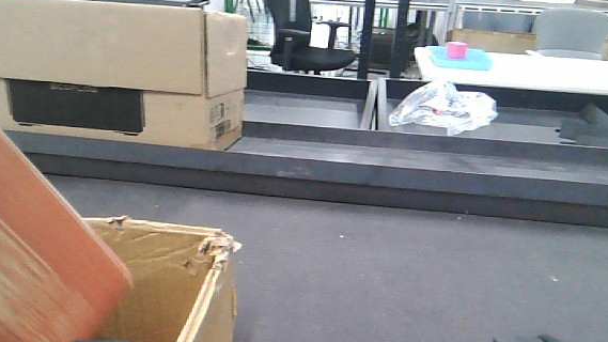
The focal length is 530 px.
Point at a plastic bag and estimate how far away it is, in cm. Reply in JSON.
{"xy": [435, 104], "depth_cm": 157.2}
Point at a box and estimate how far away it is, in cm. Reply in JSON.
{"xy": [107, 71], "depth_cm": 86.8}
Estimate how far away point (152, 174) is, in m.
0.94
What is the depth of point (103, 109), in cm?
90.2
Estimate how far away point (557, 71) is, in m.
2.07
